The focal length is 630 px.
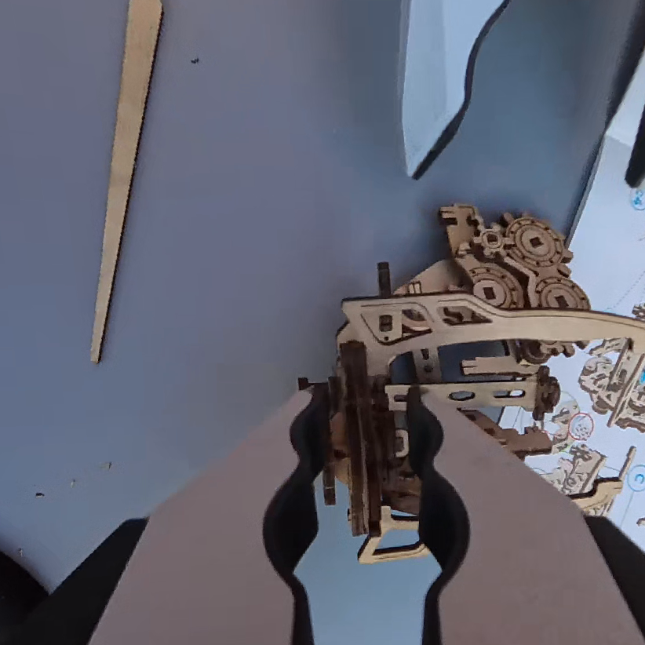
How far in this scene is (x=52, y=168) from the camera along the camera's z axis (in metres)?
0.202

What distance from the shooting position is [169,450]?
20.0cm

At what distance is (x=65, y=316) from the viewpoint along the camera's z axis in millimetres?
199

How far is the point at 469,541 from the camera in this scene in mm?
84

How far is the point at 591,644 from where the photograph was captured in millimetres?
66

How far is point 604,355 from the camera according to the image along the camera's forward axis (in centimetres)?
21.7

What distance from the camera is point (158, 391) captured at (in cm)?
20.1
